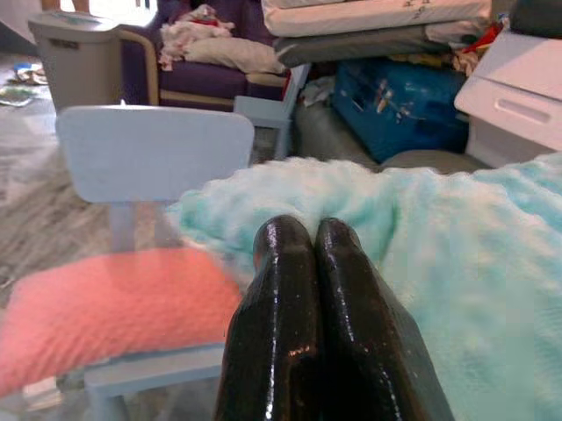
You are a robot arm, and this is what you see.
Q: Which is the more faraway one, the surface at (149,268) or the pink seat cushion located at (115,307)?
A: Farther: the surface at (149,268)
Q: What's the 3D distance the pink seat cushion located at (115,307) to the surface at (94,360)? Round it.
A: roughly 9 centimetres
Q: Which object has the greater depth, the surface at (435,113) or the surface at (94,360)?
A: The surface at (435,113), by depth.
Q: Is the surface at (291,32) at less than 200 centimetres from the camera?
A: Yes.
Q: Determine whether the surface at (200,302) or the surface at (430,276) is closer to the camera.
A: The surface at (430,276) is the nearer one.
